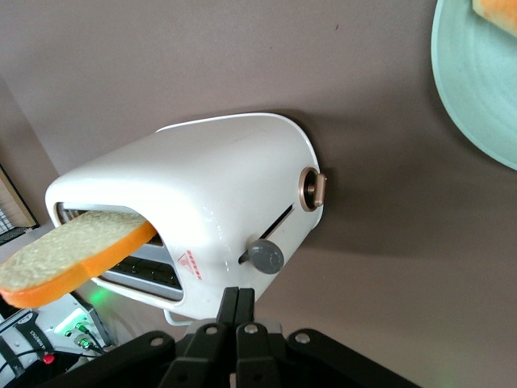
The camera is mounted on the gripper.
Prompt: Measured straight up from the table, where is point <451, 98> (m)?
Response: 0.022 m

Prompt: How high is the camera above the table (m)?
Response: 0.272 m

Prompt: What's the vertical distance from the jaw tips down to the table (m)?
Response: 0.186 m

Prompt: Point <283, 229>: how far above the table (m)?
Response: 0.096 m

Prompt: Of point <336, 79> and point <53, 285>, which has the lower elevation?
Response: Point <336, 79>

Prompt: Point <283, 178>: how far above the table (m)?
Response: 0.075 m

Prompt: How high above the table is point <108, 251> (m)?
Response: 0.186 m

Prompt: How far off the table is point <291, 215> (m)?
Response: 0.079 m

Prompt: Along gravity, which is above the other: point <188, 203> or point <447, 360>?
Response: Point <188, 203>

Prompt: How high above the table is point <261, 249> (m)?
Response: 0.145 m

